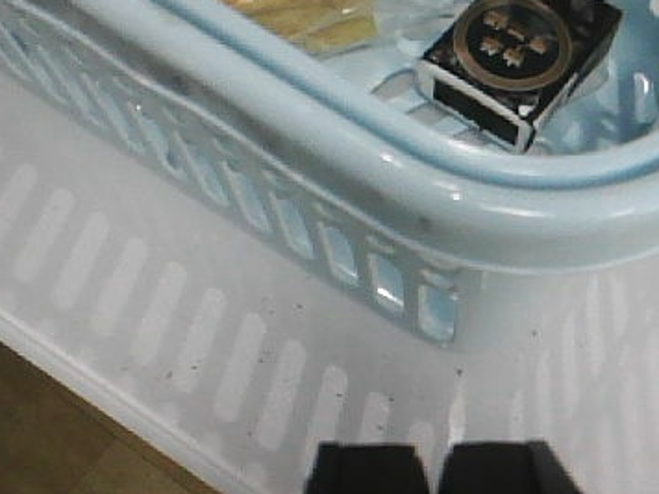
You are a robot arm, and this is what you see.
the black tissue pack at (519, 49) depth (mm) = 367
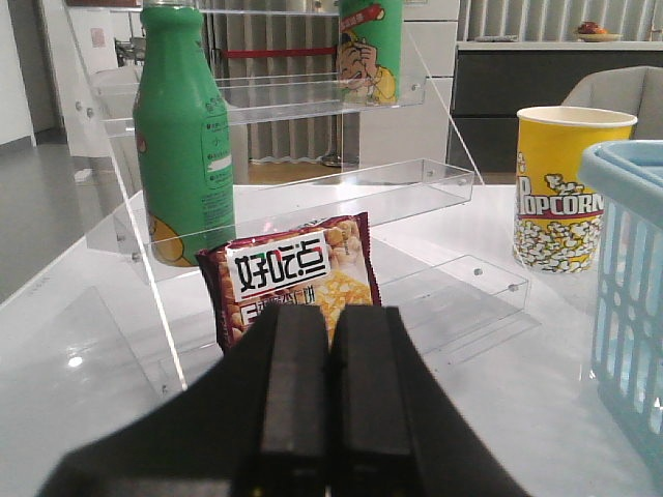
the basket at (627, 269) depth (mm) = 335
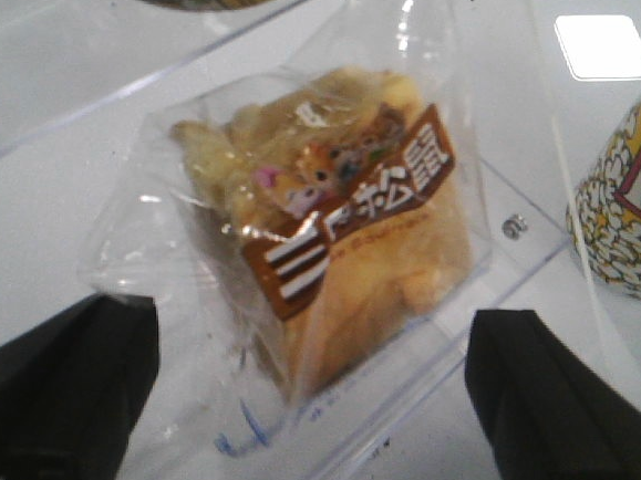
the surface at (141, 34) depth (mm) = 392
